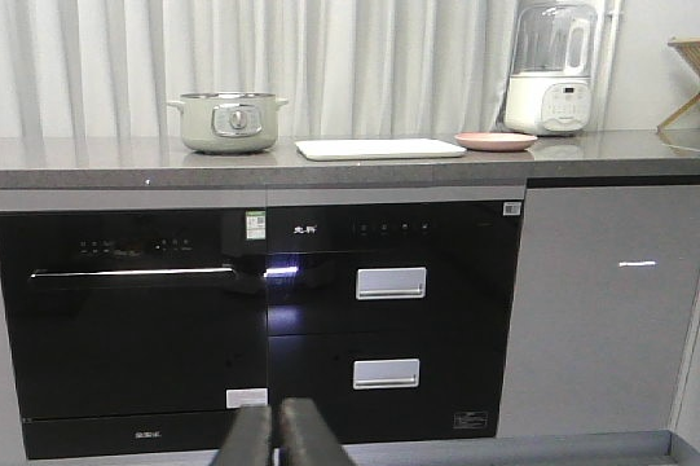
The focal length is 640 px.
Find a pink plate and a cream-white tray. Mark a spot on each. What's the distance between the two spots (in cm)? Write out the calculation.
Pink plate: at (494, 140), depth: about 158.8 cm
Cream-white tray: at (379, 148), depth: about 159.2 cm
Offset in the image plane: about 28.3 cm
Depth offset = 159.2 - 158.8 = 0.4 cm
Distance = sqrt(offset in the image plane^2 + depth offset^2) = sqrt(28.3^2 + 0.4^2) = 28.3 cm
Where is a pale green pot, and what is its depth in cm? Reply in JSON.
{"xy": [229, 122], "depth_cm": 149.9}
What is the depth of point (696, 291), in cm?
157.3
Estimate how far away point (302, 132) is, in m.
1.980
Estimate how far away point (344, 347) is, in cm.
155.3
